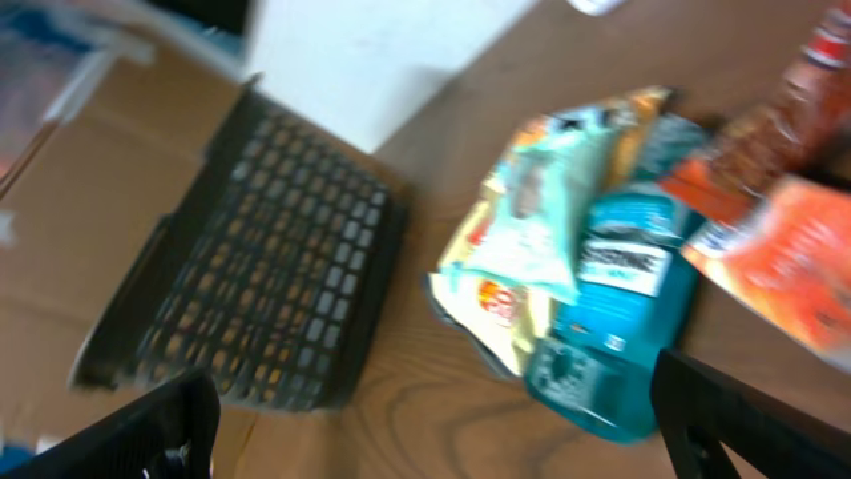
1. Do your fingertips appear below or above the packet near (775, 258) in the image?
Below.
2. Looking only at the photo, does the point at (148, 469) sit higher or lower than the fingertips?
Lower.
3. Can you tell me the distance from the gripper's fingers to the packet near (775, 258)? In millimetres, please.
Roughly 160 mm.
